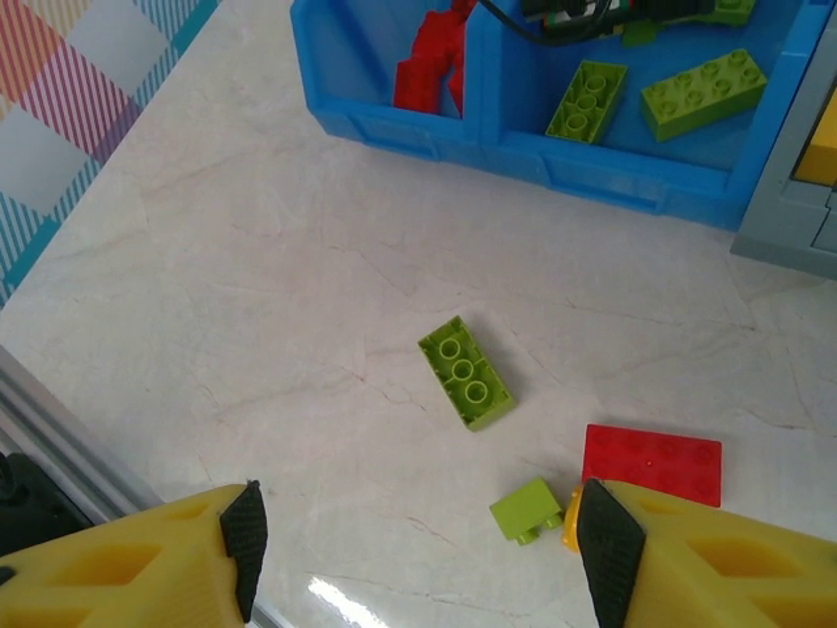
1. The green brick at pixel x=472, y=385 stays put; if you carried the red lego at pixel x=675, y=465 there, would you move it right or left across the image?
left
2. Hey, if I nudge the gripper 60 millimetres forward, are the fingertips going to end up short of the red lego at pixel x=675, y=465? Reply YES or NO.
YES
